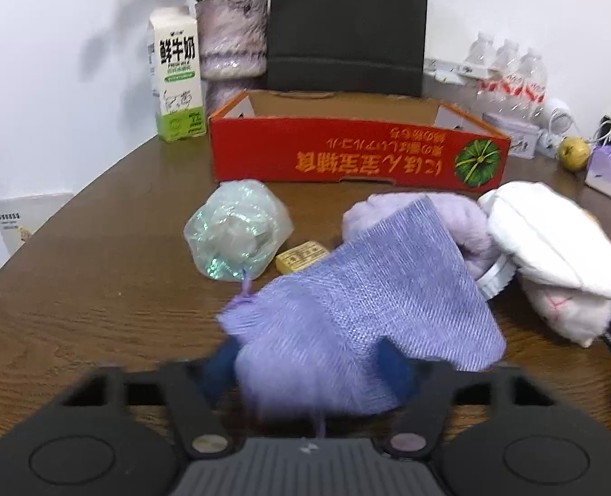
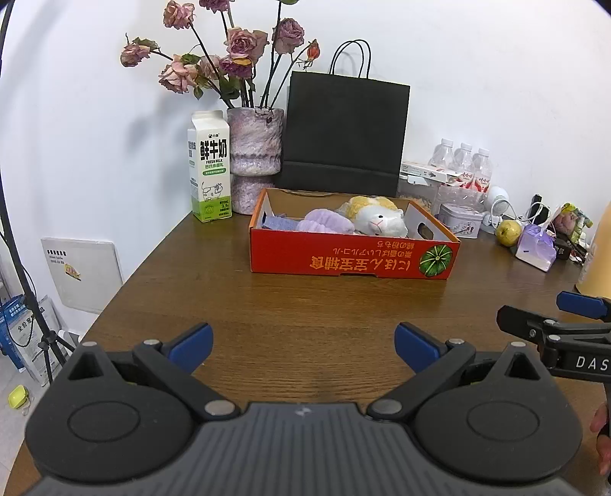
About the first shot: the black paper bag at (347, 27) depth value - 451mm
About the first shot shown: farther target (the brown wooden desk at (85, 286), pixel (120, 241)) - Pixel (120, 241)
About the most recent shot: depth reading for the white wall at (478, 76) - 548mm
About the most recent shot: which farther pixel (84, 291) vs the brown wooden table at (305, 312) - Pixel (84, 291)
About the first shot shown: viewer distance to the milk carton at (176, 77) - 459mm
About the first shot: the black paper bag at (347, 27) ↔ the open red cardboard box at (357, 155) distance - 284mm
